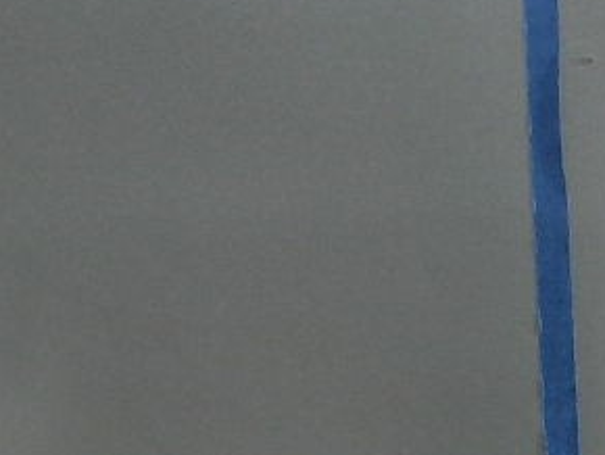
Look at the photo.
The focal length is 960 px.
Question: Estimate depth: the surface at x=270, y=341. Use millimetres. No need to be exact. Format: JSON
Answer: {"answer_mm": 277}

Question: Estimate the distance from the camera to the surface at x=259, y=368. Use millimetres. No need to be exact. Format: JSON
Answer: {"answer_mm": 276}

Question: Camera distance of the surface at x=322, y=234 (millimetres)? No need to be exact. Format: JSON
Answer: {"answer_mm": 279}

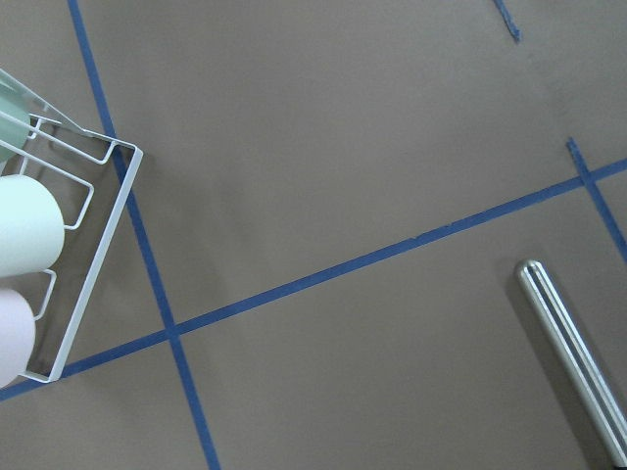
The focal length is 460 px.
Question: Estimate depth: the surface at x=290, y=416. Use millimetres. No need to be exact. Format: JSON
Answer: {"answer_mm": 391}

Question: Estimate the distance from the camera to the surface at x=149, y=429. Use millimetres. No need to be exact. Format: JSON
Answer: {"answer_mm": 396}

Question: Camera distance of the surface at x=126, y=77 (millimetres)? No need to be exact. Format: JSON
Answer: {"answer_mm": 454}

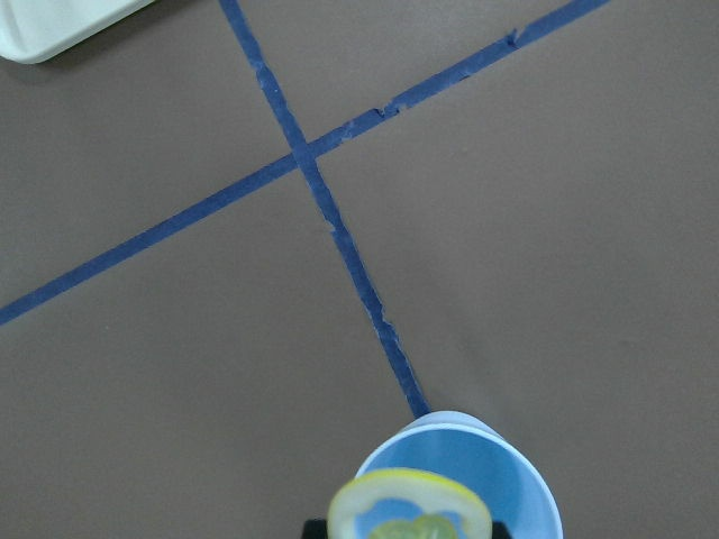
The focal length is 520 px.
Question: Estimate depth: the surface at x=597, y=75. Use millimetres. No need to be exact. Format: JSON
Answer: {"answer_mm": 269}

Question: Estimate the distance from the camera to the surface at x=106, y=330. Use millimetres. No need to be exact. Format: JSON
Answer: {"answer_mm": 308}

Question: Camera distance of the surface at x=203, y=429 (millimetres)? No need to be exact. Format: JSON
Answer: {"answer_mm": 293}

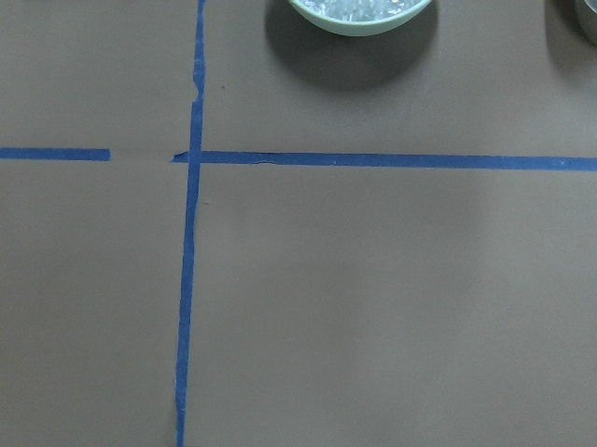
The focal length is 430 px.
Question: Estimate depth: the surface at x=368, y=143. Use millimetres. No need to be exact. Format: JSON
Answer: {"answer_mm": 337}

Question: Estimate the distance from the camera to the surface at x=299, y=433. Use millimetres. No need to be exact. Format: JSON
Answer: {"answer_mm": 331}

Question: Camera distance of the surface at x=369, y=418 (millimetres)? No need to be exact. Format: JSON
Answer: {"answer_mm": 327}

